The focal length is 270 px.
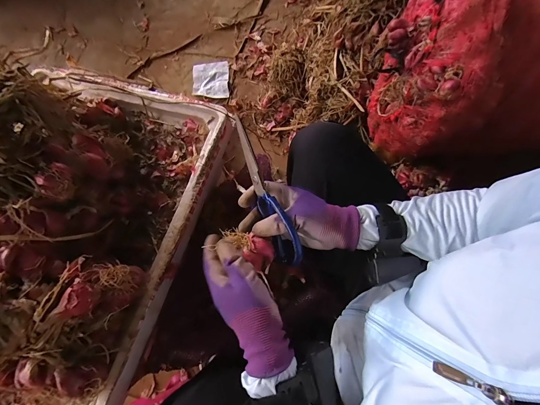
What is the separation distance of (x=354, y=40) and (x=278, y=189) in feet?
2.14

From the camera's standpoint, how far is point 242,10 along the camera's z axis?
1.07m

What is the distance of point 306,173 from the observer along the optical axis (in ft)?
1.32

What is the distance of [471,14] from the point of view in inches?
19.41

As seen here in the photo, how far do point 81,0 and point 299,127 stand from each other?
1039 millimetres

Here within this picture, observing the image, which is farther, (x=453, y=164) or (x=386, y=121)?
(x=453, y=164)

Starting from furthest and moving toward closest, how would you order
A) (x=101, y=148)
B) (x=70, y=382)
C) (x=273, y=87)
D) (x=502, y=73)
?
(x=273, y=87) > (x=502, y=73) > (x=101, y=148) > (x=70, y=382)

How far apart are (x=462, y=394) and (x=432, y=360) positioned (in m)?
0.03

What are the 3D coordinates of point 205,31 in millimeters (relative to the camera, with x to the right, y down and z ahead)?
(-246, -649, 1034)

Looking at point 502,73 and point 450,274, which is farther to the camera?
point 502,73

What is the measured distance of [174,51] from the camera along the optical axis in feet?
3.35

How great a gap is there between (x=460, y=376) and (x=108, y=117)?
56.0cm

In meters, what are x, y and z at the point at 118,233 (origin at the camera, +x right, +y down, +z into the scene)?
(-0.237, 0.049, 0.425)

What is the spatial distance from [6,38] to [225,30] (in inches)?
33.73

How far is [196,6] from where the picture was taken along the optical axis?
108.5cm

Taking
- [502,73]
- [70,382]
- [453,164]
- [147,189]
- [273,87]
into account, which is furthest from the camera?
[273,87]

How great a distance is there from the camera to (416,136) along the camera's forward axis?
0.59 metres

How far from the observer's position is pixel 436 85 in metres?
0.55

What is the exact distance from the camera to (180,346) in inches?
17.72

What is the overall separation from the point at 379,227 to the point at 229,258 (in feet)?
0.61

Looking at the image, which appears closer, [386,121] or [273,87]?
[386,121]

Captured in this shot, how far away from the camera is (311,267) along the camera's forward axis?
0.51 m

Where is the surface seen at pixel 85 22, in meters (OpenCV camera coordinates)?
(-0.715, -0.694, 1.054)
